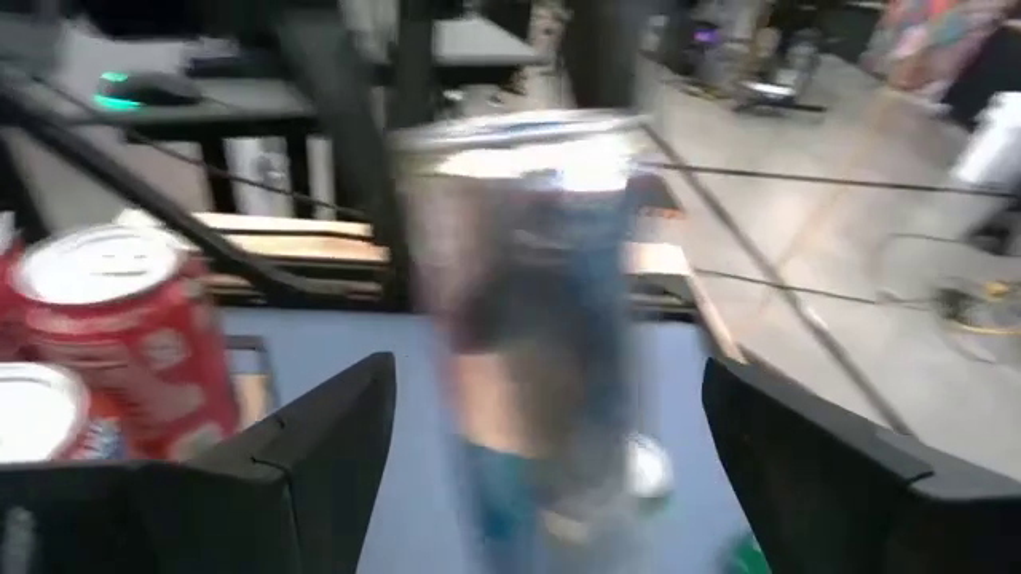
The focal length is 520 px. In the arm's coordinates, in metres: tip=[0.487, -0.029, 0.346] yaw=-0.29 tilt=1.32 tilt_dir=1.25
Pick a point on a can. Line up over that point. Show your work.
Can: pixel (122, 324)
Going straight down, the gripper lands at: (526, 514)
Offset right in the picture ~ -0.158 m
Offset up in the picture ~ 0.077 m
Picture right, in the arm's axes = (cos(yaw), sin(yaw)) = (cos(-0.29), sin(-0.29)) = (0.958, -0.286)
Picture up, in the arm's axes = (-sin(yaw), cos(yaw)) = (0.286, 0.958)
Move = offset right * picture right + offset up * picture up = -0.158 * (0.958, -0.286) + 0.077 * (0.286, 0.958) = (-0.129, 0.119) m
Goal = tip + move = (0.487, -0.029) + (-0.129, 0.119) = (0.358, 0.090) m
Distance to move = sqrt((-0.129)**2 + 0.119**2) = 0.176 m
Lined up to begin with (within 0.02 m)? 0.176 >= 0.02, so no
